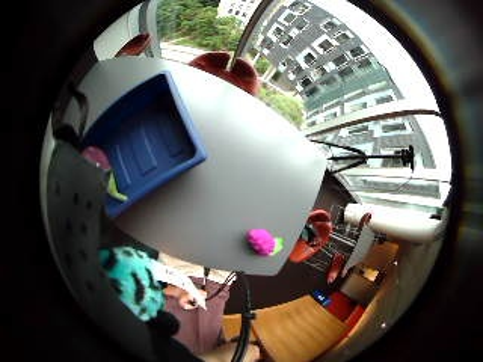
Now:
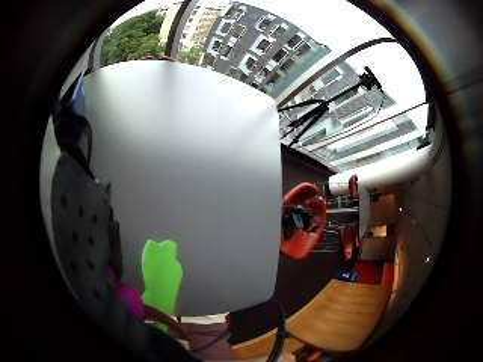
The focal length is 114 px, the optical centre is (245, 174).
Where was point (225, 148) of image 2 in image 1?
[293, 198]
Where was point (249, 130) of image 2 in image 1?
[307, 187]
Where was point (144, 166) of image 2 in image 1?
[258, 202]
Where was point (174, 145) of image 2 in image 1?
[273, 194]
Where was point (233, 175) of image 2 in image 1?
[292, 212]
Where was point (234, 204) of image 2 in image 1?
[287, 224]
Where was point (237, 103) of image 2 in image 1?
[307, 166]
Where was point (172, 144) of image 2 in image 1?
[273, 193]
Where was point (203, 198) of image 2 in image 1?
[277, 220]
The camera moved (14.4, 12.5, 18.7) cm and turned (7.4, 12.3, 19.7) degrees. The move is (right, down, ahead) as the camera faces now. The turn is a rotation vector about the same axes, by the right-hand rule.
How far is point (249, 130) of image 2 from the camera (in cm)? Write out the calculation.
Match in image 1: (307, 187)
Lens distortion: too large to triangulate
Depth by eye ≈ 23.0 cm
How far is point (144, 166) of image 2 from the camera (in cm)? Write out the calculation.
Match in image 1: (258, 202)
Lens distortion: too large to triangulate
Depth by eye ≈ 12.4 cm
